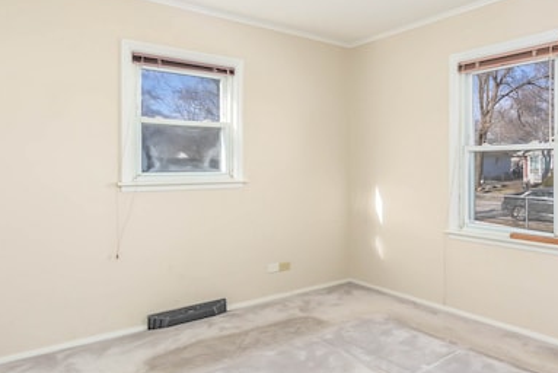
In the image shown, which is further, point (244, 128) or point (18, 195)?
point (244, 128)

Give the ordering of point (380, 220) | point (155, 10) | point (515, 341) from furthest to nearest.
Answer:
point (380, 220)
point (155, 10)
point (515, 341)

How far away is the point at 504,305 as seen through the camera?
315 cm

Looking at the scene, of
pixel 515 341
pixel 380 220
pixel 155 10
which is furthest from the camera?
pixel 380 220

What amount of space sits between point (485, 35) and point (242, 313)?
295 cm

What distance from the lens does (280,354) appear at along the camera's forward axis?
2941 millimetres

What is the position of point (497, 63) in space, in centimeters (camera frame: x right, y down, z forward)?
(165, -93, 315)

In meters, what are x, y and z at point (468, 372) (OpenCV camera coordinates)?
(1.12, 1.10, 2.52)

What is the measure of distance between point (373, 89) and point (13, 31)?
2.86m

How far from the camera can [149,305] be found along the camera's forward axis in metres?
3.59

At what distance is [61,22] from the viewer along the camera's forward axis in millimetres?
3204

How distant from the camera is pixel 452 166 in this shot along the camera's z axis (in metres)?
3.53

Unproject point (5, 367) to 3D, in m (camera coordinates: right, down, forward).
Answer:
(-1.64, 1.10, 3.02)

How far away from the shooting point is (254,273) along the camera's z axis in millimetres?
4076

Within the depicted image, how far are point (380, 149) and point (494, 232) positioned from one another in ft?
4.50

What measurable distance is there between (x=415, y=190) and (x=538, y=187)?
3.57 ft

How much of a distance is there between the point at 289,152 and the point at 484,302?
7.05 ft

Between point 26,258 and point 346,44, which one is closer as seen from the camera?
point 26,258

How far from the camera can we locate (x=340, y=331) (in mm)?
3290

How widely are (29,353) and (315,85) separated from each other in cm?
309

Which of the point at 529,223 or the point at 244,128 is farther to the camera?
the point at 244,128

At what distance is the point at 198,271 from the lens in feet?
12.5

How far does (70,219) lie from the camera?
3.28 m
